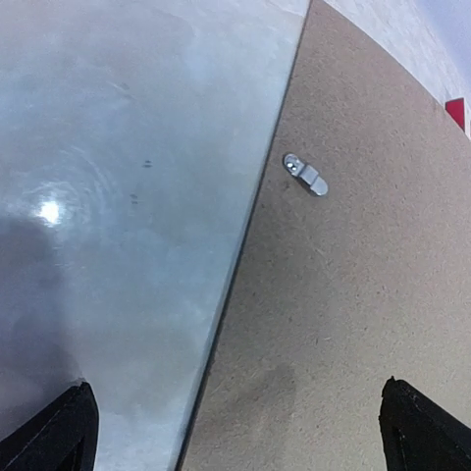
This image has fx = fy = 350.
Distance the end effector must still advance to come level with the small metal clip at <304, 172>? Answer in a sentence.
Projected onto the approach axis, the distance from the fingertips to the small metal clip at <304, 172> comes to 3.0 inches.
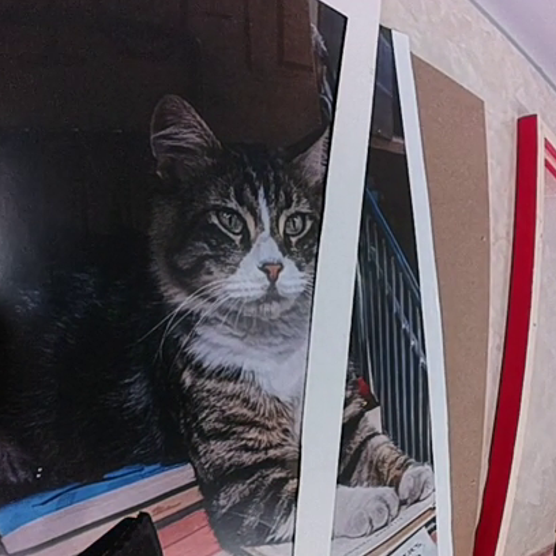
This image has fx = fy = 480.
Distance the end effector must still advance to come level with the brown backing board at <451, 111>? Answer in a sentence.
Projected onto the approach axis, the distance from the fingertips to the brown backing board at <451, 111> comes to 11.0 inches.
